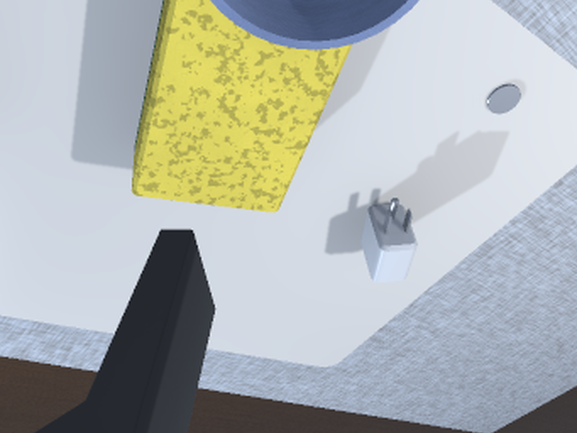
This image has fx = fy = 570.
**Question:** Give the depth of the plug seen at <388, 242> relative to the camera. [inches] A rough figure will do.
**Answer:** 13 in.

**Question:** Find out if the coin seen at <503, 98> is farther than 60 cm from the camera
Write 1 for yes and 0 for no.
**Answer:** 0

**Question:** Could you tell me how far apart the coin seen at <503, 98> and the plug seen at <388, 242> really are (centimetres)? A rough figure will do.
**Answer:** Estimated: 11 cm.

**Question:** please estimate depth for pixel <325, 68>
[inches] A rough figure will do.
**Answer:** Roughly 9 in.

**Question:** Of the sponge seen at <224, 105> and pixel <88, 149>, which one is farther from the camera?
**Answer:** Pixel <88, 149> is the more distant one.

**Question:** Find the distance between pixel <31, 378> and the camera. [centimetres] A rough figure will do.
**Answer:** Pixel <31, 378> sits about 191 cm away.

